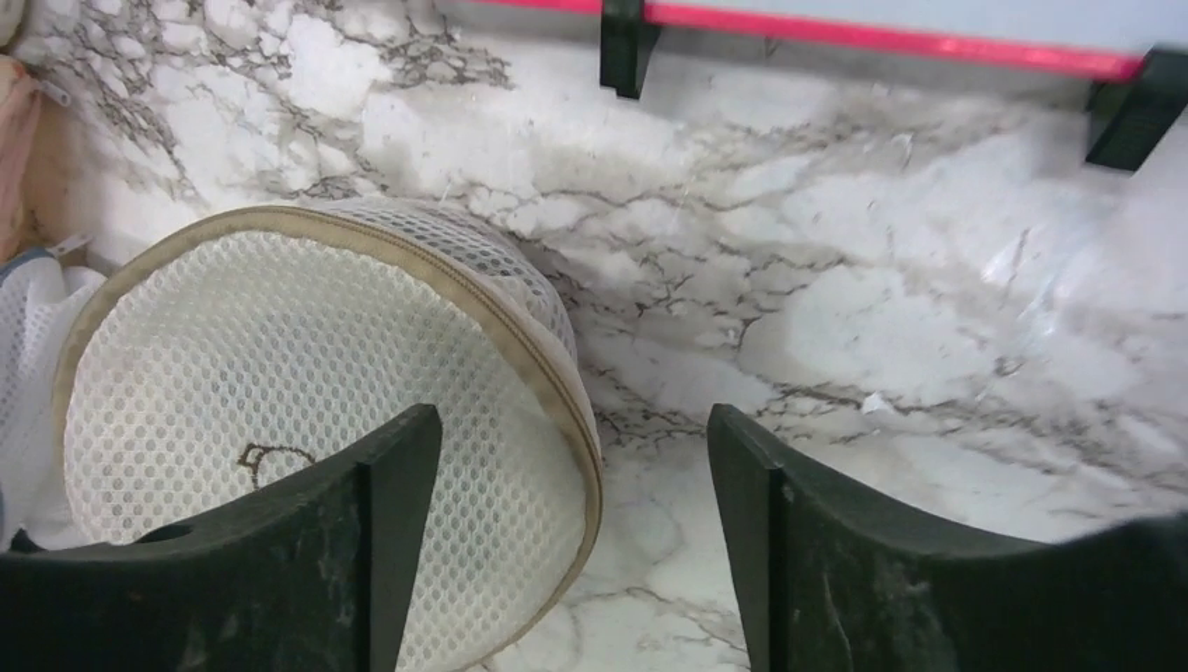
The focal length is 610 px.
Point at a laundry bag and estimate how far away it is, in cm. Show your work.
Position in the image: (294, 321)
Edges: (91, 298), (600, 511)
Size in the image = sqrt((600 - 91)^2 + (511 - 298)^2) = 552 px
Actual size: about 15.6 cm
Depth = focal length * actual size / size in the image = 610 * 15.6 / 552 = 17.2 cm
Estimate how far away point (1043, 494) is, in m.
0.20
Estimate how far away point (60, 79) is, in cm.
34.9
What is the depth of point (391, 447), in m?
0.11
